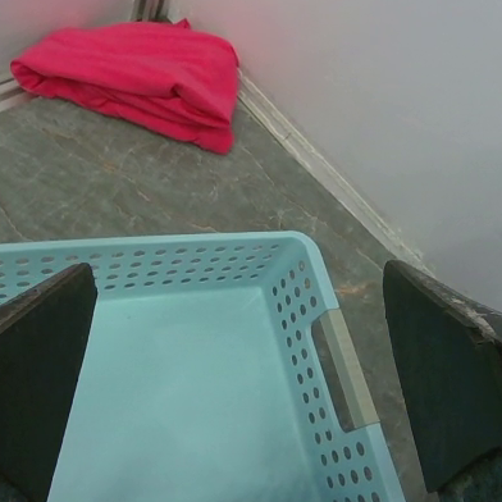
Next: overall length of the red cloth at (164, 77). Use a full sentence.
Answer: A ruler laid along the red cloth at (164, 77) would read about 20.3 cm.
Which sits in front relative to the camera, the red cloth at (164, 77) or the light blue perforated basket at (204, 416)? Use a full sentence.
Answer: In this photo, of the red cloth at (164, 77) and the light blue perforated basket at (204, 416), the one closer to the camera is the light blue perforated basket.
